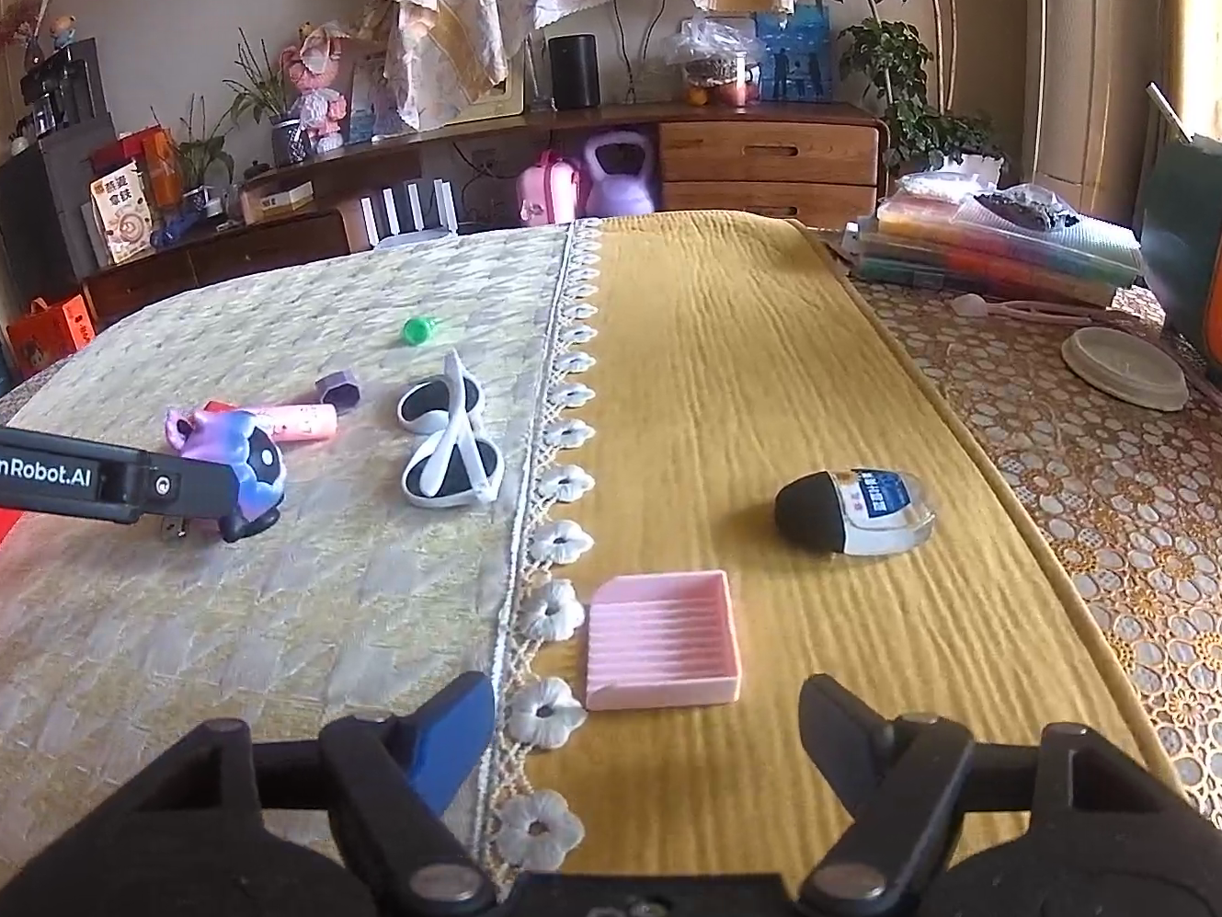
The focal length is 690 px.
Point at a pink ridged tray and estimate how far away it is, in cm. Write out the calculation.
Location: (662, 635)
Opposite edges: (587, 643), (735, 637)
Apparent span = √((735 − 587)² + (643 − 637)²) = 148 px
Real span ≈ 4.2 cm
Distance = focal length × real span ÷ apparent span = 690 × 4.2 ÷ 148 = 19.6 cm
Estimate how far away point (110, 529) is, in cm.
26.1
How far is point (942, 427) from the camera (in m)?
0.281
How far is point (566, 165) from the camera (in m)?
1.491
